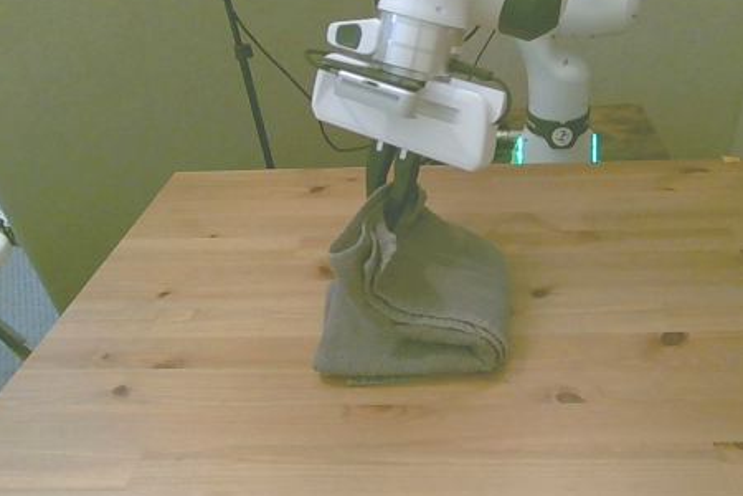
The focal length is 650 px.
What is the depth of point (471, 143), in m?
0.61
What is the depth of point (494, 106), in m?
0.61
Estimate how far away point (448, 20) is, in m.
0.60
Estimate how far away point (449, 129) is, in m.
0.62
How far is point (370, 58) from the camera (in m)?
0.64
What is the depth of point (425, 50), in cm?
59.8
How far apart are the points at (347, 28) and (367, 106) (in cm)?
7.7
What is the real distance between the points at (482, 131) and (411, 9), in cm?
12.7
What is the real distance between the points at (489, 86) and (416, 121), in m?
0.08
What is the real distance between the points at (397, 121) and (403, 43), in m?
0.08
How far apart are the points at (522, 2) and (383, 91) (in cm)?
16.4
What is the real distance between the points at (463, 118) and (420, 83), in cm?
5.4
